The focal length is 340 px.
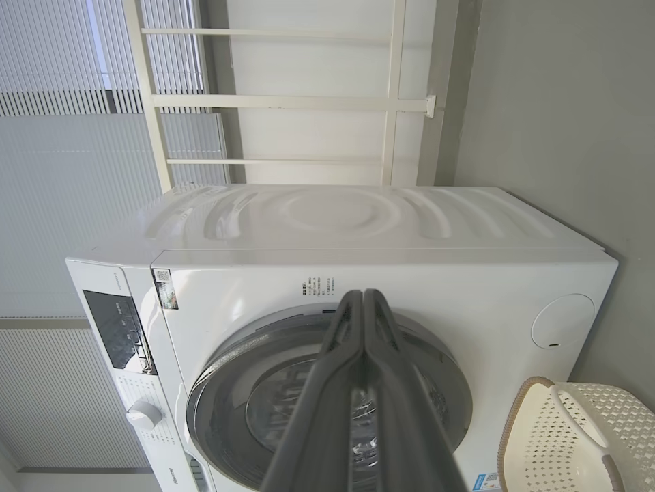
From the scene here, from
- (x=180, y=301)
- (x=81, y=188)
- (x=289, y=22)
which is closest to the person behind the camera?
(x=180, y=301)

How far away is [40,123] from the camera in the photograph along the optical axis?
114.1 cm

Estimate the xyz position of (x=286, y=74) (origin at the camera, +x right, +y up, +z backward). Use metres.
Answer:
(-0.128, 0.536, -1.051)

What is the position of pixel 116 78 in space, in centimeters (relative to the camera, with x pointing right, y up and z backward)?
(-66.7, 52.8, -108.4)

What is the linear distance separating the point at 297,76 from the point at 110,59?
58.1 cm

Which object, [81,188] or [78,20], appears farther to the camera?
[81,188]

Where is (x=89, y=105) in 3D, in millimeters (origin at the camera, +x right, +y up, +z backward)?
(-770, 455, -1116)

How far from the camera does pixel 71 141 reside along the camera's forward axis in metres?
1.161

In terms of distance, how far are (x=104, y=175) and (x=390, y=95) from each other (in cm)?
101.3

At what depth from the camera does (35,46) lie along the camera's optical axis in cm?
104.9

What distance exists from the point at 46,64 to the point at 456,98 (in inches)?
50.52

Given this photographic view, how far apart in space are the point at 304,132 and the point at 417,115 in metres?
0.384

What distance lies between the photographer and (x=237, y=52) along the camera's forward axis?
1.029m

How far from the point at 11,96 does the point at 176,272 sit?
1215mm

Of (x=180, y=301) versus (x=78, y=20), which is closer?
(x=180, y=301)

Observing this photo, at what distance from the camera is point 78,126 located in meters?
1.142

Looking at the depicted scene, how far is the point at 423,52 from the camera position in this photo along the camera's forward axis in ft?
3.406

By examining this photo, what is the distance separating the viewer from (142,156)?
3.868 ft

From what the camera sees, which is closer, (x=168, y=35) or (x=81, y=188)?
(x=168, y=35)

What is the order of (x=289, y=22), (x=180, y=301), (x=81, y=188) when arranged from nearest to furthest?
(x=180, y=301) < (x=289, y=22) < (x=81, y=188)

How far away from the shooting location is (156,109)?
3.294 feet

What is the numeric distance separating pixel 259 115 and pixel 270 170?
0.179 metres

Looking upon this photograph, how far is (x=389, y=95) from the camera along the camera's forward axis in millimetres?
1025
